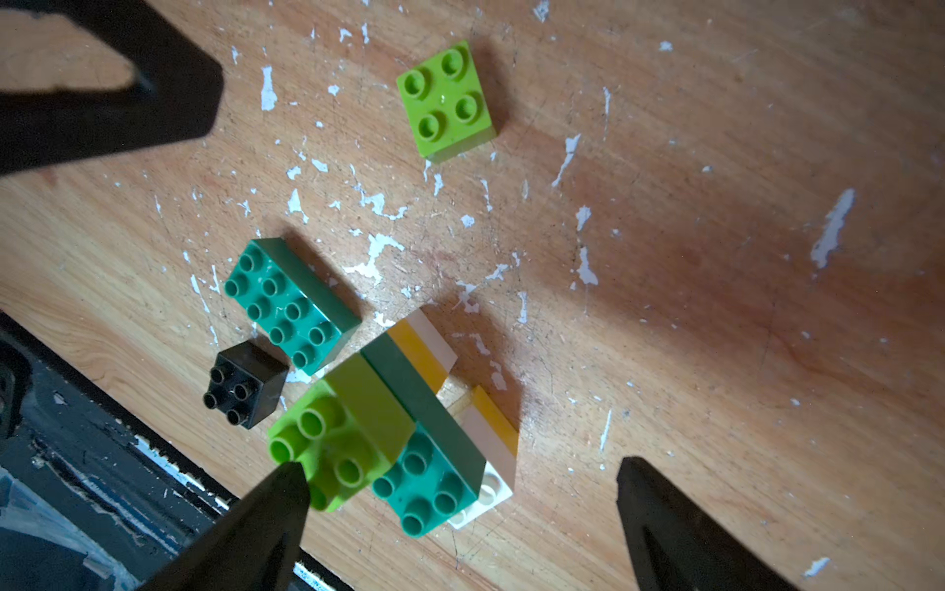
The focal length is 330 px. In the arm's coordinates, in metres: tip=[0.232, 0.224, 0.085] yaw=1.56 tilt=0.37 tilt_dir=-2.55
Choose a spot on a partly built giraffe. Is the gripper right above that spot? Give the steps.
Partly built giraffe: pixel (425, 425)
Where the gripper would land: (496, 372)
Error right in the picture ~ -0.018 m
Error up in the picture ~ 0.003 m
Picture right, in the arm's axes = (cos(yaw), sin(yaw)) = (cos(1.56), sin(1.56)) = (0.011, 1.000)
Picture up, in the arm's axes = (-sin(yaw), cos(yaw)) = (-1.000, 0.011)
Move = error right * picture right + error up * picture up = -0.018 * (0.011, 1.000) + 0.003 * (-1.000, 0.011) = (-0.003, -0.018) m
New position = tip + move = (0.232, 0.224) + (-0.003, -0.018) = (0.229, 0.206) m
Distance to move = sqrt((-0.003)**2 + (-0.018)**2) = 0.018 m
Lined up (within 0.02 m)? 0.018 < 0.02, so yes
